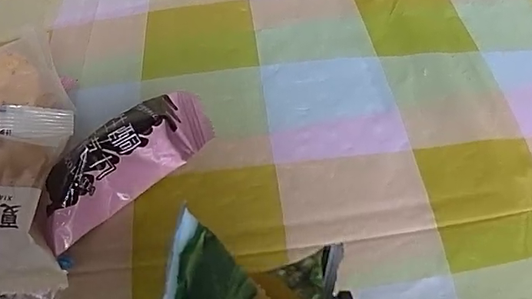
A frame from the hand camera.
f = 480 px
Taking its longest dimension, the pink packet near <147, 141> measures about 6.9 cm.
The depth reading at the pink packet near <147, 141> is 16.7 cm.
